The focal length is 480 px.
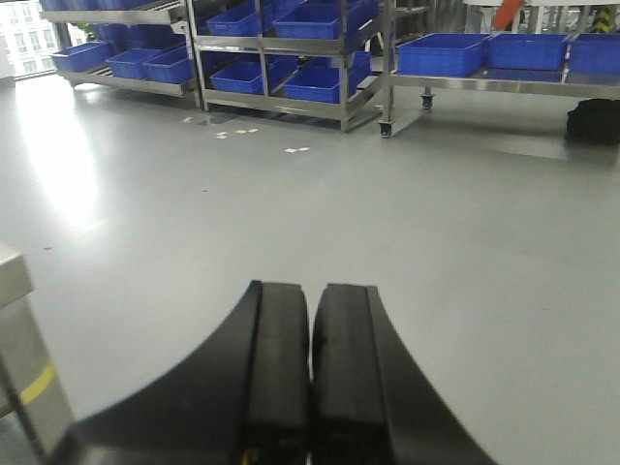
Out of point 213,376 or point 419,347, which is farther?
point 419,347

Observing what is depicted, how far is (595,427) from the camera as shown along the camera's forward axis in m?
1.109

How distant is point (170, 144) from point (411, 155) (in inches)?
59.31

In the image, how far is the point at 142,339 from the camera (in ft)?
4.742

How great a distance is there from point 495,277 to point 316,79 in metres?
2.178

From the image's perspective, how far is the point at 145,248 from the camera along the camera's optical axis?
6.301 ft

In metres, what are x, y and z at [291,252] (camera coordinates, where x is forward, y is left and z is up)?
(1.829, 0.033, -0.153)

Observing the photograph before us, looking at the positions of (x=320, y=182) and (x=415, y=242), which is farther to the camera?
(x=320, y=182)

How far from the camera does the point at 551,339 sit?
1360mm

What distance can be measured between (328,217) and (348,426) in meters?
1.985

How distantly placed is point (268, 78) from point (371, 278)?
204.9 centimetres

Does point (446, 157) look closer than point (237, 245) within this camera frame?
No

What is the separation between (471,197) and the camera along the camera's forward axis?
7.045ft

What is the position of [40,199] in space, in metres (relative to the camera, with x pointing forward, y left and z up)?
(2.419, 1.301, 0.068)

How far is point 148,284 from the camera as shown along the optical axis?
1702 millimetres

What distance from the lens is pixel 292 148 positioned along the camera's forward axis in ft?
9.387

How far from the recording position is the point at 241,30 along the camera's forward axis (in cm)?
322.3
